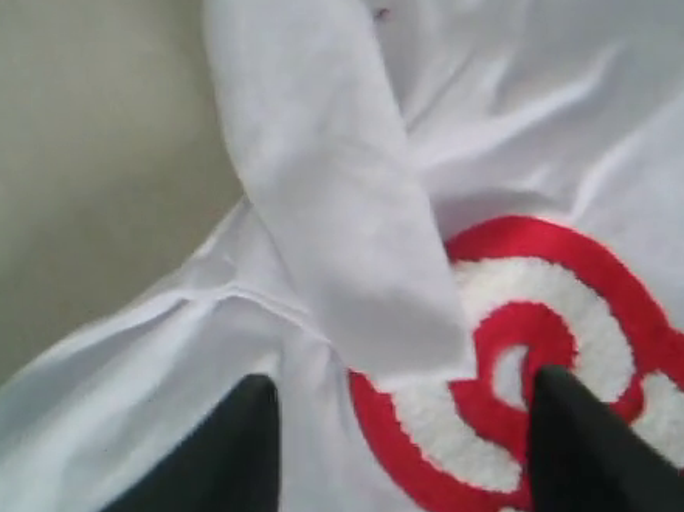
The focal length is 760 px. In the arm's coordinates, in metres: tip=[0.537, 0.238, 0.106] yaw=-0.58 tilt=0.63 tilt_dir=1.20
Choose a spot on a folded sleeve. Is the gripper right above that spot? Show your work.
Folded sleeve: pixel (329, 191)
Spot straight below the gripper: (448, 428)
Gap right in the picture ≈ -0.036 m
Gap up in the picture ≈ 0.068 m
Picture right, in the arm's axes = (cos(yaw), sin(yaw)) = (cos(-0.58), sin(-0.58)) = (0.836, -0.548)
Picture up, in the arm's axes = (-sin(yaw), cos(yaw)) = (0.548, 0.836)
Move = gap right × picture right + gap up × picture up = -0.036 × (0.836, -0.548) + 0.068 × (0.548, 0.836) = (0.007, 0.077) m
Target = tip + move = (0.537, 0.238) + (0.007, 0.077) = (0.544, 0.315) m
Length of the move = √(0.007² + 0.077²) = 0.077 m
Lined up (within 0.02 m)? 0.077 ≥ 0.02, so no
